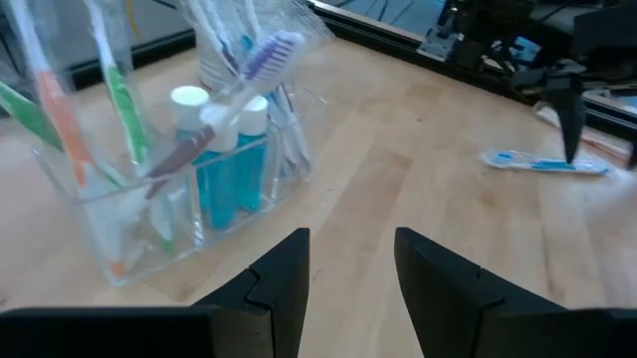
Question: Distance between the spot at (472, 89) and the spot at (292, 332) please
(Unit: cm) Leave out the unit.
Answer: 55.4

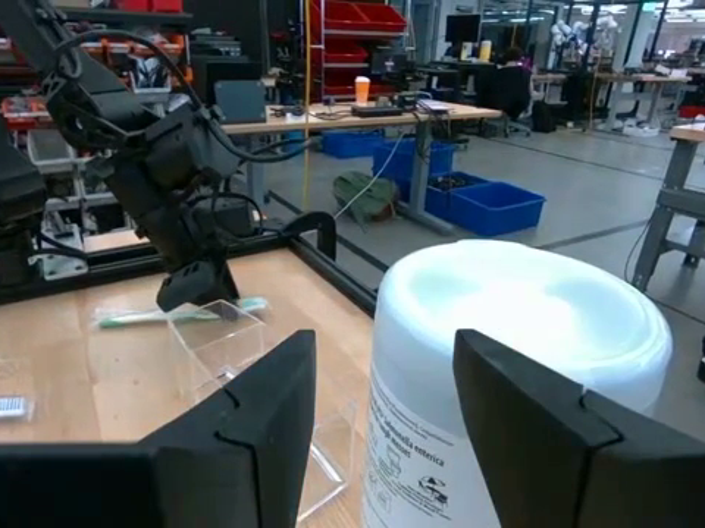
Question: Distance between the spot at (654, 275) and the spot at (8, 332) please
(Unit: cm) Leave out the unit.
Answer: 296.8

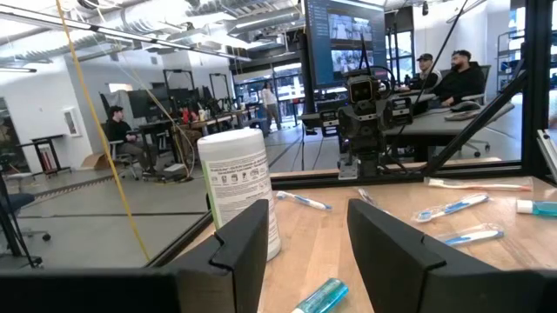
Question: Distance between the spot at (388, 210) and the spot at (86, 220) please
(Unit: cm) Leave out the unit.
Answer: 378.8

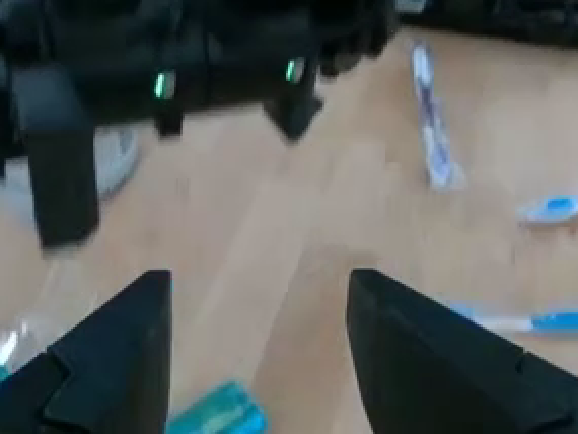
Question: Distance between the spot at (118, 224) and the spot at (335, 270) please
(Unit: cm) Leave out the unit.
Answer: 15.1

